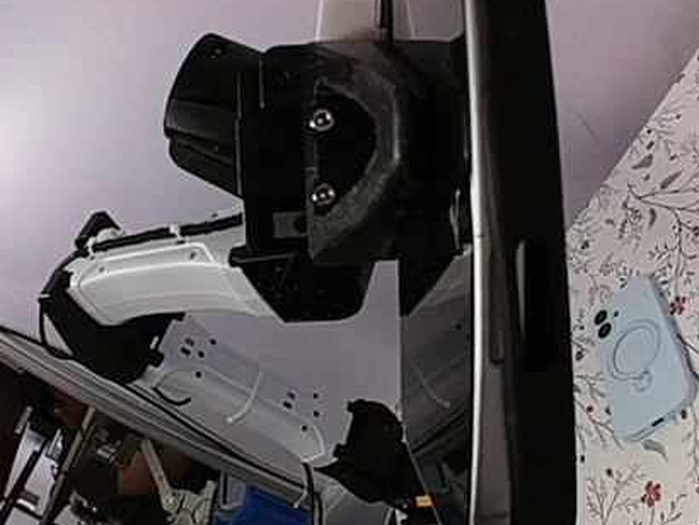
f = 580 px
How much distance separates the camera from the surface at (677, 471)?
Answer:
~35.0 centimeters
How much distance separates the camera from the surface at (312, 0)?
Answer:
~61.1 centimeters
How much distance separates the camera from the surface at (232, 80)?
Answer:
~24.3 centimeters
